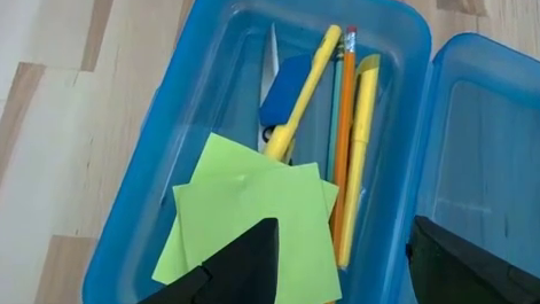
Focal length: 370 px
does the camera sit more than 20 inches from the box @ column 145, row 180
No.
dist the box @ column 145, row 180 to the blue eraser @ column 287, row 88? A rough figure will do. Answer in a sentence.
A string stretched from the box @ column 145, row 180 to the blue eraser @ column 287, row 88 would measure 4 inches.
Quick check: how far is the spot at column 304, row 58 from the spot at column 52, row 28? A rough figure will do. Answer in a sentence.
The estimated distance from the spot at column 52, row 28 to the spot at column 304, row 58 is 6 inches.
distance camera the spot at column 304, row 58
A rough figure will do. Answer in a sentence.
As far as I can tell, the spot at column 304, row 58 is 9 inches from the camera.
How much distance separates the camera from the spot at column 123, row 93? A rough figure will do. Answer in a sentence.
The camera sees the spot at column 123, row 93 at a depth of 9 inches.
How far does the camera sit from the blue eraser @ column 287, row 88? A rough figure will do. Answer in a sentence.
In camera coordinates, the blue eraser @ column 287, row 88 has a depth of 9 inches.
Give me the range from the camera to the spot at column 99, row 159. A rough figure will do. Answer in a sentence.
From the lens, the spot at column 99, row 159 is about 9 inches away.
